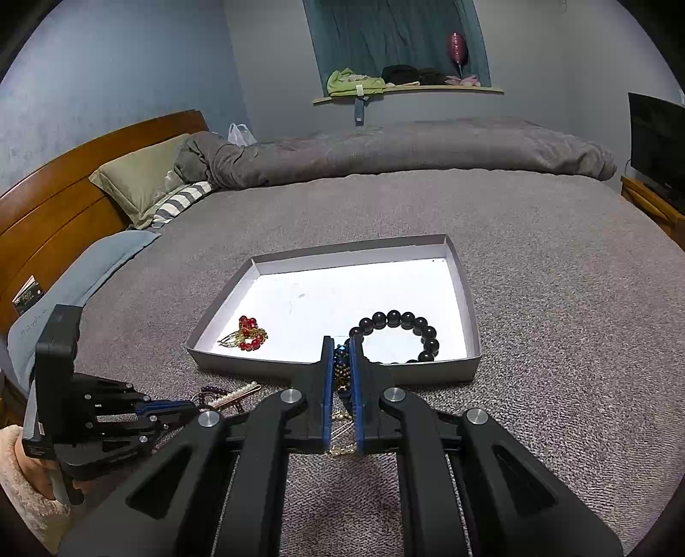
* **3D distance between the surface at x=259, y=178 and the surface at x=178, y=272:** 53.6 centimeters
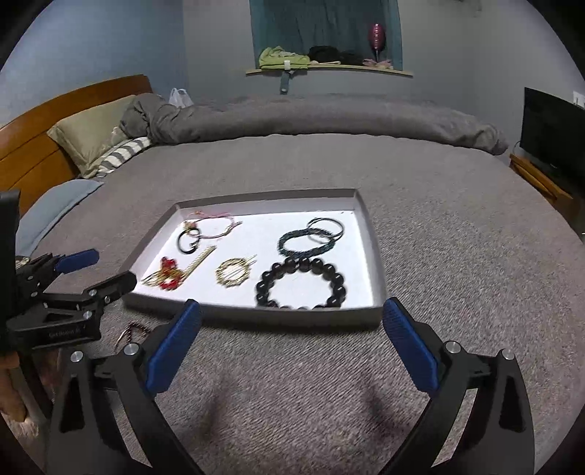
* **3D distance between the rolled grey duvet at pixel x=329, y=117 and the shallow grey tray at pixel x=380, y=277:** 65.3 centimeters
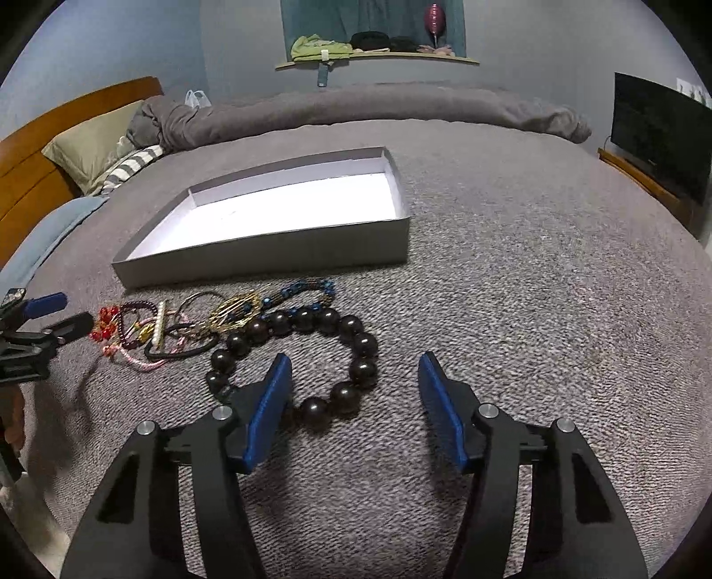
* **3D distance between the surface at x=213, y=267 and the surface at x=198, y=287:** 2.5 centimeters
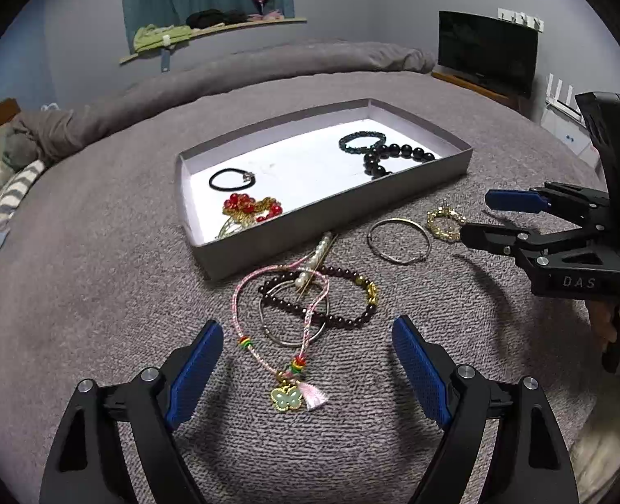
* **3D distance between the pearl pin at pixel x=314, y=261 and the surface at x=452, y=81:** 156.4 centimeters
